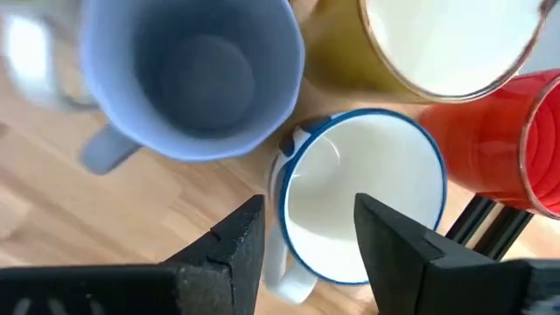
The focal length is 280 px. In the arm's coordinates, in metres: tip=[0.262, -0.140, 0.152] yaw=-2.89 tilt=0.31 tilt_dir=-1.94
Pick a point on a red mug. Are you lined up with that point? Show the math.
Red mug: at (494, 132)
Going straight down, the gripper lands at: (264, 159)
Offset right in the image ≈ 0.122 m
Offset up in the image ≈ 0.028 m
Image right, in the arm's axes = (cos(yaw), sin(yaw)) = (cos(-2.89), sin(-2.89)) = (-0.969, -0.249)
Image up, in the arm's axes = (-sin(yaw), cos(yaw)) = (0.249, -0.969)
Move = offset right · image right + offset up · image up = 0.122 · (-0.969, -0.249) + 0.028 · (0.249, -0.969) = (-0.111, -0.058) m
Target = tip + move = (0.262, -0.140) + (-0.111, -0.058) = (0.151, -0.198) m
Length of the move = √((-0.111)² + (-0.058)²) = 0.125 m
Lined up (within 0.02 m)? 0.125 ≥ 0.02, so no
